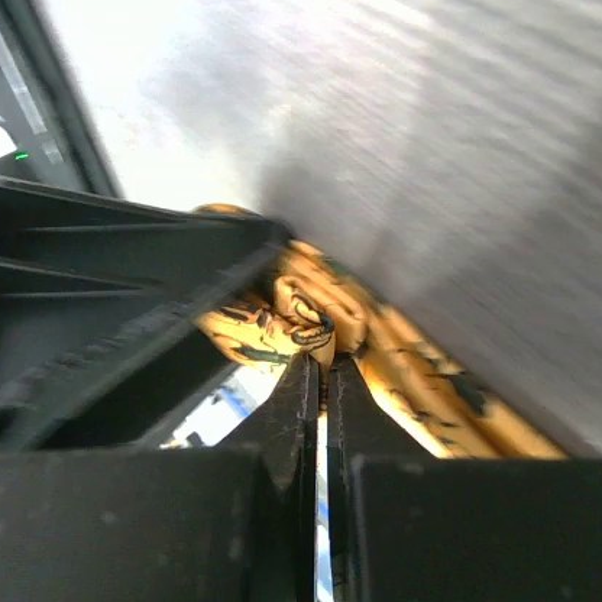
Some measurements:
The camera sees the yellow fabric at (316, 311) at a depth of 5.6 inches.
